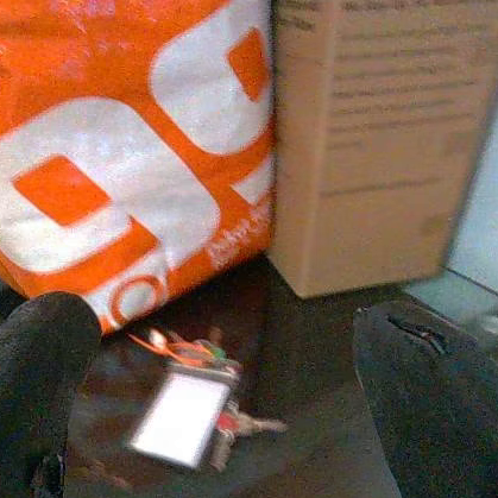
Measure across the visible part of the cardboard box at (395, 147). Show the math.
Real size ≈ 18.6 cm
Endpoints: (278, 145), (478, 149)
Size in pixels = √((478 - 278)² + (149 - 145)²) = 200 px
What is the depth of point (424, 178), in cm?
45.8
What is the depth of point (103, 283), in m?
0.433
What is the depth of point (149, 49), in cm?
36.2
